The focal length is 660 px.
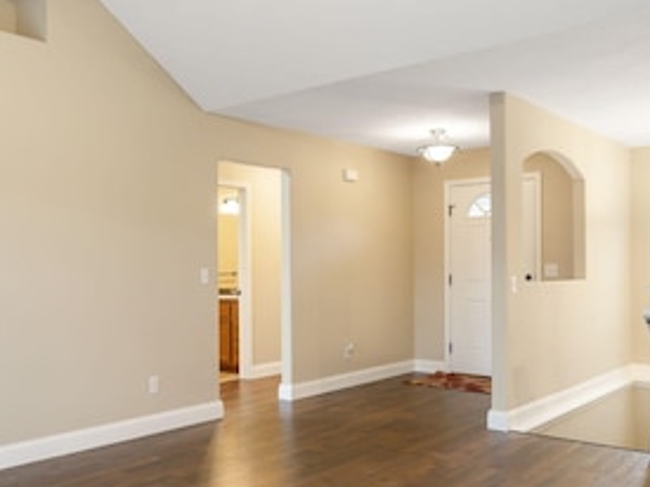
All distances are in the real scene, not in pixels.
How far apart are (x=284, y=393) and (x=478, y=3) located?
12.9 feet

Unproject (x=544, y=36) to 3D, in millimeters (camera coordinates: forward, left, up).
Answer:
(3997, -1233, 1176)

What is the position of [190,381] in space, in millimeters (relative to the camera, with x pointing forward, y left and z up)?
(5354, 1134, -1149)

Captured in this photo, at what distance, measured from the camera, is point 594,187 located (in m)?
6.87

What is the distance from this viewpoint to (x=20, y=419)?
4.16 m

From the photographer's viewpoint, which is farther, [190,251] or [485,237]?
[485,237]

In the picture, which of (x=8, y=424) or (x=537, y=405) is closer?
(x=8, y=424)

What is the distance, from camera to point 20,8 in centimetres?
457

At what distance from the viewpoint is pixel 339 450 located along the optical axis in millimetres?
4584

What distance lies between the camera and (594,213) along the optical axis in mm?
6884

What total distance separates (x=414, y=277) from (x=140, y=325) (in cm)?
406

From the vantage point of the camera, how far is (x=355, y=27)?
4246 millimetres

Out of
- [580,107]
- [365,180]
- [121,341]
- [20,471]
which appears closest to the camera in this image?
[20,471]

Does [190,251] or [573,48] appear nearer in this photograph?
[573,48]

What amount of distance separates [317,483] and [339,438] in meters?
1.05

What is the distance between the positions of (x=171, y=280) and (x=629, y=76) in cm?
370

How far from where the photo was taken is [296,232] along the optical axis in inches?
256

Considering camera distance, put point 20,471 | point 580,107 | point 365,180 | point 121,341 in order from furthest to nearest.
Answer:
1. point 365,180
2. point 580,107
3. point 121,341
4. point 20,471

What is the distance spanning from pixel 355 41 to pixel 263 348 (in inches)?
169

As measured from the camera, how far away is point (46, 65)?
4.43m

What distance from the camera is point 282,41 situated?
4.53 metres

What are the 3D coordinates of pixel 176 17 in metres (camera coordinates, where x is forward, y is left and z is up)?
(4.66, 1.07, 1.58)

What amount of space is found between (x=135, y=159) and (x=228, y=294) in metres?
3.58
